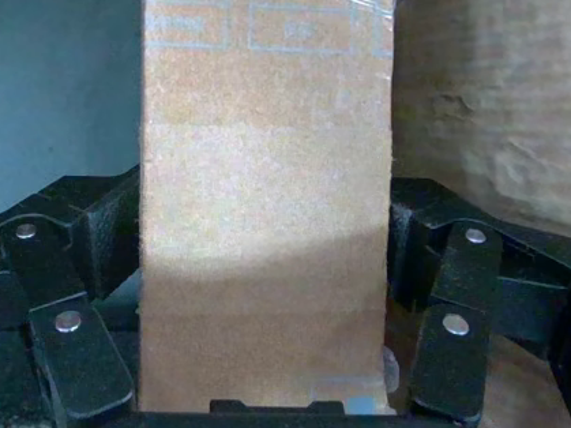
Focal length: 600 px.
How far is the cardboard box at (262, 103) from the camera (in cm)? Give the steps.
Actual size ≈ 4.9 cm
Edges: (145, 102), (389, 105)
Size in pixels = sqrt((389 - 145)^2 + (105 - 102)^2) = 244 px
Depth = focal length * actual size / size in pixels = 600 * 4.9 / 244 = 12.0 cm
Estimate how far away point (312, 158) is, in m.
0.118
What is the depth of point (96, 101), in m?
0.281
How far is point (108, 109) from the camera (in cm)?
28.2
